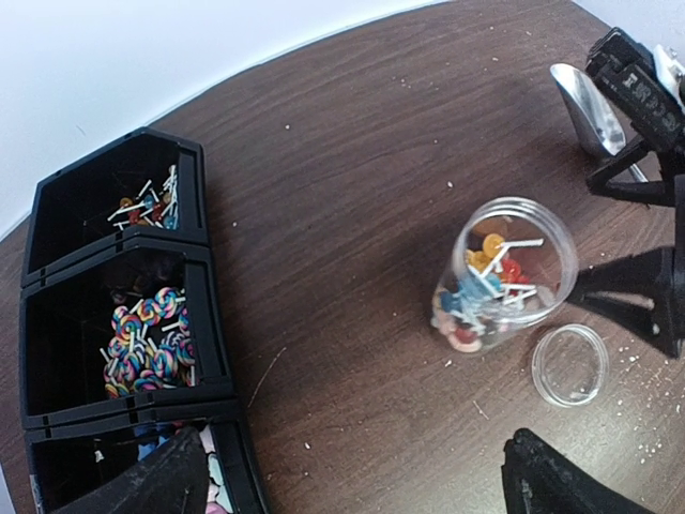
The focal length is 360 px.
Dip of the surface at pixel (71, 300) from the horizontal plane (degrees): 88
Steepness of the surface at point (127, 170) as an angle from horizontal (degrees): 87
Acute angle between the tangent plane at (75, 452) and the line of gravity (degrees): 2
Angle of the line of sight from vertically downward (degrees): 24
